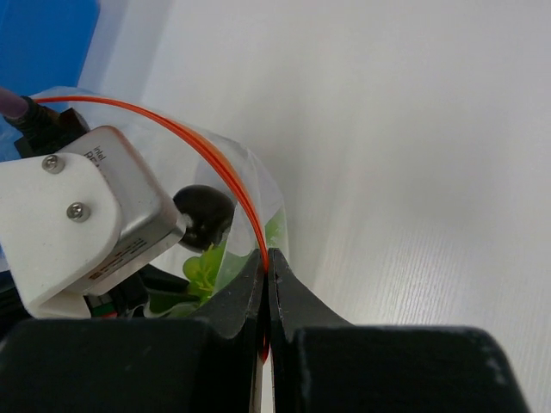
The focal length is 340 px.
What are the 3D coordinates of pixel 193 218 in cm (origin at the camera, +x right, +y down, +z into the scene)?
(-7.2, 0.8, 29.8)

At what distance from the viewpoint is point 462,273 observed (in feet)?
1.01

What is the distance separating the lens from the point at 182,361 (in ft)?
0.10

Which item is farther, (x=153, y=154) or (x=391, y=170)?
(x=153, y=154)

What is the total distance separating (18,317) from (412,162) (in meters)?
0.31

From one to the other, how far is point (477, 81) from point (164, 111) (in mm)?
322

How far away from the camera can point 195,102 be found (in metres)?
0.37

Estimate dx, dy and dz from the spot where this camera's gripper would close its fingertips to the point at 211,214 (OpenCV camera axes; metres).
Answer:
(-0.053, -0.015, 0.152)

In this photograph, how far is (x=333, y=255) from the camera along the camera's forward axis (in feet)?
1.09

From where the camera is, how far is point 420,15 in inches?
13.04

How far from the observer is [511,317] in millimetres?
296

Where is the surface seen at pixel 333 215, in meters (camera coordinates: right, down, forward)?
(0.057, 0.006, 0.333)

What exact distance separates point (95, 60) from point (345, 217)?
0.35 meters

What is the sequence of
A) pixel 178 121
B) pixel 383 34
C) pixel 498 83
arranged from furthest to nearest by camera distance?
pixel 178 121 > pixel 383 34 > pixel 498 83

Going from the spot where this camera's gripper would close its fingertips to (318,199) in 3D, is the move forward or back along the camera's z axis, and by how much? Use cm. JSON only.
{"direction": "forward", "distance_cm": 18.9}

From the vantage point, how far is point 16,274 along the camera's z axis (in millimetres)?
95

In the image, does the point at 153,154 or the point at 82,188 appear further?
the point at 153,154

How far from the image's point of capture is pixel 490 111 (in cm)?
31.2

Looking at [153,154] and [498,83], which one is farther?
[153,154]

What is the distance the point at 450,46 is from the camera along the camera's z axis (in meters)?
0.32

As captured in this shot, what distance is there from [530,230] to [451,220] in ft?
0.22

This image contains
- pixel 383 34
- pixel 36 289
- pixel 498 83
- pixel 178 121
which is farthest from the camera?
pixel 178 121

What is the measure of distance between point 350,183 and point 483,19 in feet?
0.66

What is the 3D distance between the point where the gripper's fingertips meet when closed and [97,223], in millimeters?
72

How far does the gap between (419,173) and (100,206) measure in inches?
11.56

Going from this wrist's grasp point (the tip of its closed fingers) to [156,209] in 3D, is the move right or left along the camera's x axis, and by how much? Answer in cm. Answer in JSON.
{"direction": "left", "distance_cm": 3.3}

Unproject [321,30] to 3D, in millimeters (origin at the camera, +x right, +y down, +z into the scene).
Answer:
(48, -187, 350)
